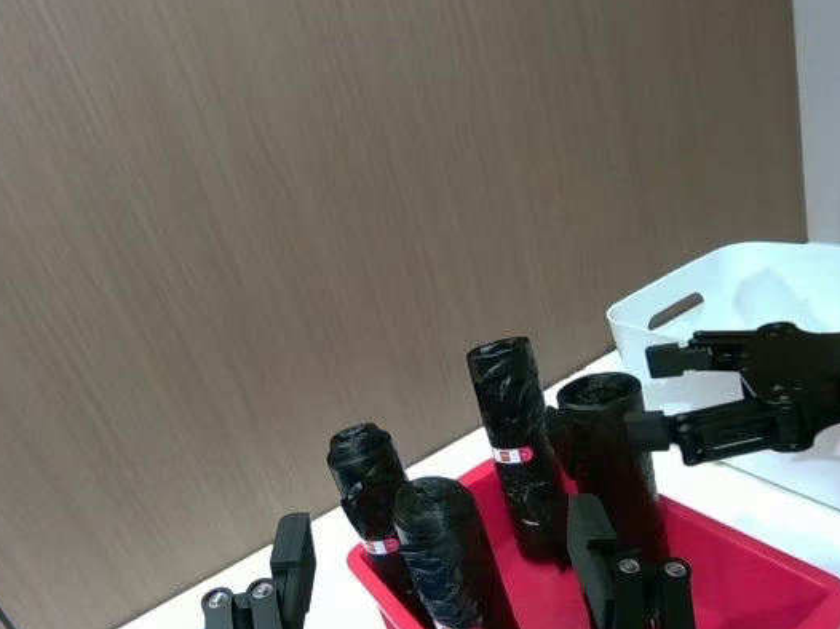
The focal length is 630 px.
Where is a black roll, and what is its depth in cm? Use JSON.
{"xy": [446, 546], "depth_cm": 28.8}
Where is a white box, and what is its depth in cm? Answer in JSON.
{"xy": [829, 288], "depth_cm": 55.7}
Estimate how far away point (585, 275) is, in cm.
69.9
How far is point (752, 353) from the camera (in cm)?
30.8
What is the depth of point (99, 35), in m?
0.45
